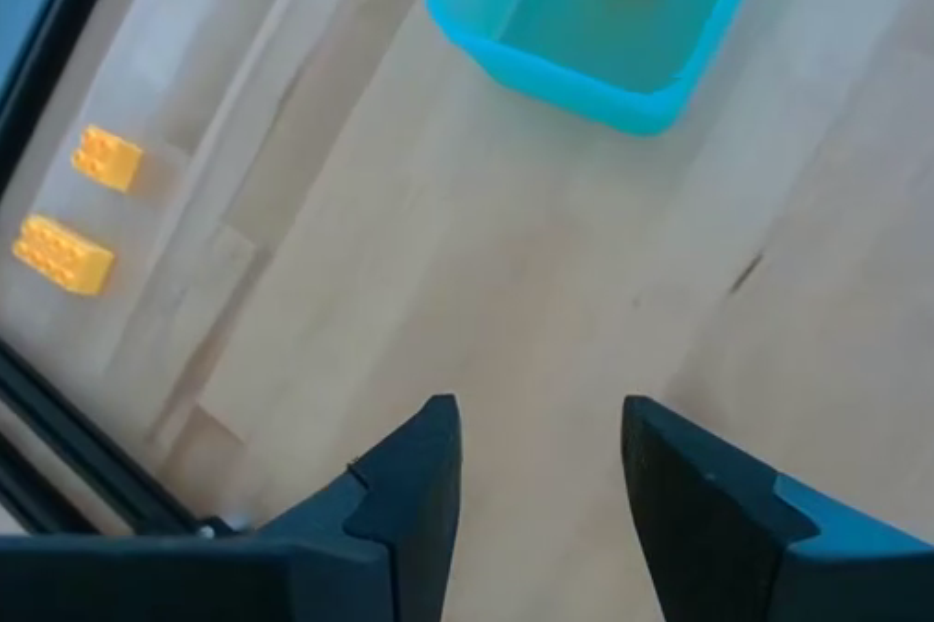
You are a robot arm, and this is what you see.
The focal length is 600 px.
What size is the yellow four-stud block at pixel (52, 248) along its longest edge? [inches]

It comes to about 2.7 in.

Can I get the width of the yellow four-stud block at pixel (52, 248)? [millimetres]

I'd say 35 mm.

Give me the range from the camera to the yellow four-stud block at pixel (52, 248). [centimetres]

Maybe 39.7 cm.

